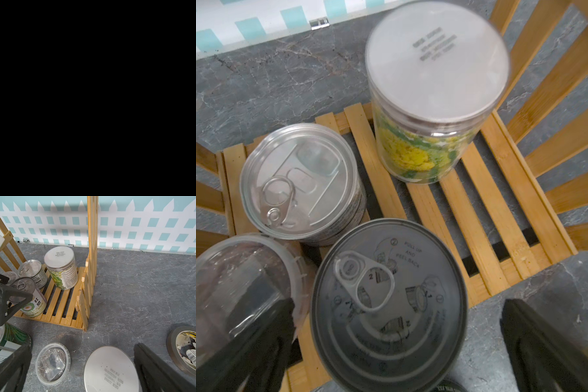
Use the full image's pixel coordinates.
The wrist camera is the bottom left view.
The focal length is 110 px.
Would the gripper have to move left or right to meet the tape roll @ (x=195, y=351)?
Answer: right
How far must you still advance to be level with the tape roll @ (x=195, y=351)?
Answer: 4.1 in
